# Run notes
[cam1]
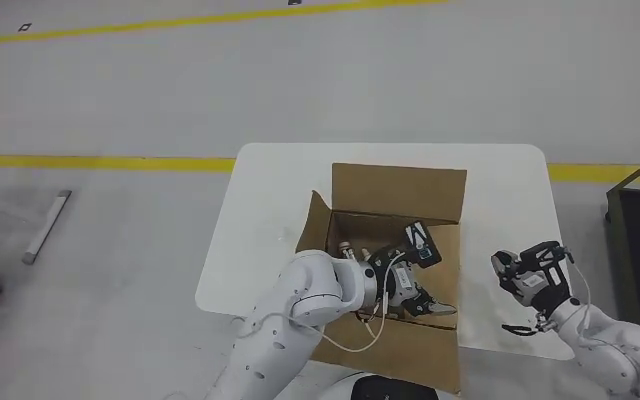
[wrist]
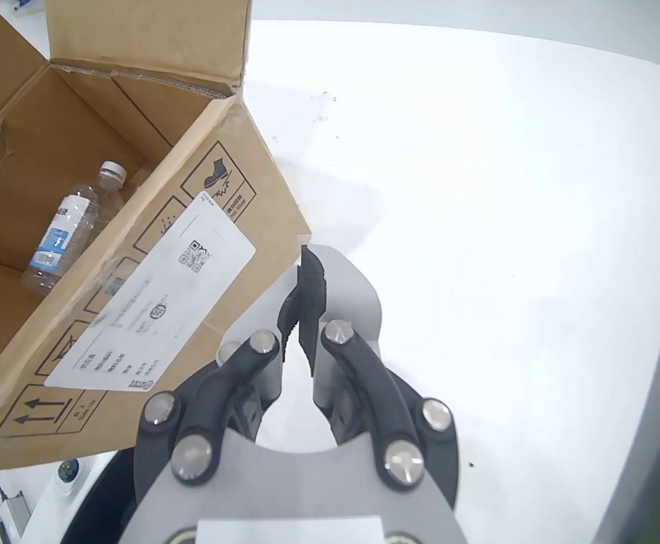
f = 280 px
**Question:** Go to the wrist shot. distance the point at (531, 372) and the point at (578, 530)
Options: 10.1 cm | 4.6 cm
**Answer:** 10.1 cm

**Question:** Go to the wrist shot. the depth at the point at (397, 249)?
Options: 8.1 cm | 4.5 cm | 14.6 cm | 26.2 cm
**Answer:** 26.2 cm

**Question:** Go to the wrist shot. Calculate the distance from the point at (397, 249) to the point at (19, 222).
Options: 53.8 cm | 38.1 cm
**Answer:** 38.1 cm

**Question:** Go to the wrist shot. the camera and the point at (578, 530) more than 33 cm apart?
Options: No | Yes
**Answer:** No

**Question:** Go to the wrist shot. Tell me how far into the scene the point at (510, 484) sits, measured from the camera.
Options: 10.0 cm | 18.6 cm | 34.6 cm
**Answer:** 18.6 cm

